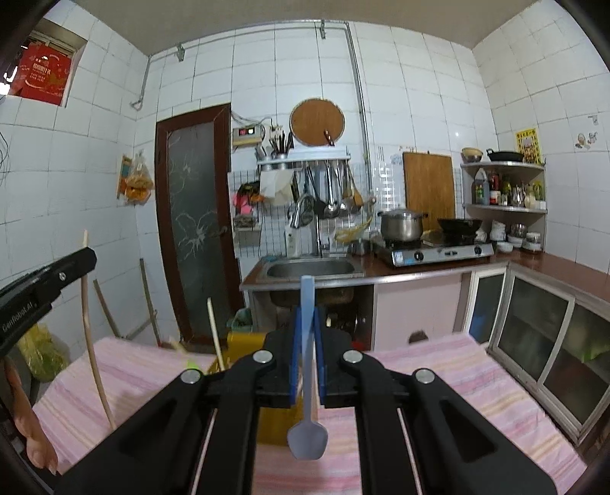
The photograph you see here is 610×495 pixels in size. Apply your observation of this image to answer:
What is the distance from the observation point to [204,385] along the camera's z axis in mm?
59

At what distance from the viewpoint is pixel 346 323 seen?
143.1cm

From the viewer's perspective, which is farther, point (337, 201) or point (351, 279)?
point (337, 201)

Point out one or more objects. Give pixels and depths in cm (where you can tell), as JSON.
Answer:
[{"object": "brown door", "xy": [193, 221], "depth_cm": 158.5}, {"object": "pot", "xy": [402, 225], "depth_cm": 116.2}, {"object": "stove", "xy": [435, 253], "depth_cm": 108.8}, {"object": "sink", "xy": [311, 269], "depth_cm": 124.8}, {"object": "blue plastic spoon", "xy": [307, 438]}, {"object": "counter", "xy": [419, 270], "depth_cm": 104.7}]

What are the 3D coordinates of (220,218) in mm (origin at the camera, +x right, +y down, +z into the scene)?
(-601, -223, 1567)

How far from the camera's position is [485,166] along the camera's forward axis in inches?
50.91

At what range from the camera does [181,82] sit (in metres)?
1.340

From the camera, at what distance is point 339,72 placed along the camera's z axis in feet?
4.461

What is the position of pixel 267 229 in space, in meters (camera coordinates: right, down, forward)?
(-0.262, -0.139, 1.565)

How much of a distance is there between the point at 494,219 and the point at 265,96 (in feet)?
6.652

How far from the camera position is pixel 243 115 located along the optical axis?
4.669 ft

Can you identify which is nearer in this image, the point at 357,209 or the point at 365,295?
the point at 365,295

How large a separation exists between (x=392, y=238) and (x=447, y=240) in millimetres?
395

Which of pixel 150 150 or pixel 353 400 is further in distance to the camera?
pixel 150 150

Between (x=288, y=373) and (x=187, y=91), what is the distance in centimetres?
205.6

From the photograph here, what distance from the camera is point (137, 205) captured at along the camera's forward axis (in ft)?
5.023

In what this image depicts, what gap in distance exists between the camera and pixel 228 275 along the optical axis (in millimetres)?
1645

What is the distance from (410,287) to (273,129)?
128.7 centimetres
